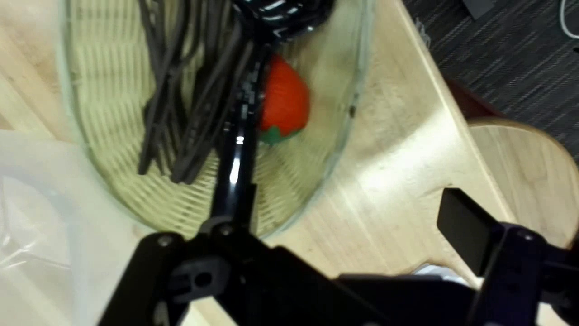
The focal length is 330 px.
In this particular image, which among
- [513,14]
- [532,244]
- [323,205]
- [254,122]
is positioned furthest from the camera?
[513,14]

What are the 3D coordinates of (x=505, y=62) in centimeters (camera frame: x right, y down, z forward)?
(67.9, -31.7, 104.8)

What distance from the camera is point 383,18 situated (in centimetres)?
19.9

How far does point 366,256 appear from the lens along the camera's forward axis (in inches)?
10.11

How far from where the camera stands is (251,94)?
0.18 metres

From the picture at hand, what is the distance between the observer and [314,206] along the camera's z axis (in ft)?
0.82

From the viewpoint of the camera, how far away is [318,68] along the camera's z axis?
19.5cm

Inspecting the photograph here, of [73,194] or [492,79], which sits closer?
[73,194]

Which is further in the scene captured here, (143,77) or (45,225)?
(45,225)

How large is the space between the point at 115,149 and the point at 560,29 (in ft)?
4.17

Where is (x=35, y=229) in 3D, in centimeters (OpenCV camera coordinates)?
(-22.4, 5.9, 29.3)

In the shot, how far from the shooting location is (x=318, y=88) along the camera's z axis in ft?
0.64

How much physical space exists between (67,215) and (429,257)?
0.976 feet

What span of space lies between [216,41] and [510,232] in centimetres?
16.7

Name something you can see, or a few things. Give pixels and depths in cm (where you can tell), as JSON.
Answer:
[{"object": "red fruit", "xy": [287, 99], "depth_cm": 18.4}, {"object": "black spoon", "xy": [246, 113], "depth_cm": 18.1}, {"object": "basket", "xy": [104, 104]}]

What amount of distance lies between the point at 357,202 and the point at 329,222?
2.7cm

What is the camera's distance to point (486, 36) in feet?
3.37

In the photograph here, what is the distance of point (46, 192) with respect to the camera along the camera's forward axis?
27.8cm
